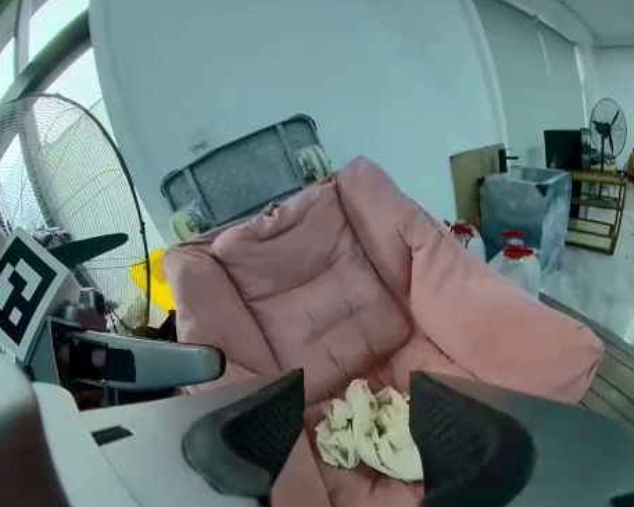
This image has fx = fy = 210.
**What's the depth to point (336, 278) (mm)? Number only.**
573

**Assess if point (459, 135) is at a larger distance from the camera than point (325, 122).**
yes

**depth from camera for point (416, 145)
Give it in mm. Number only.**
1109

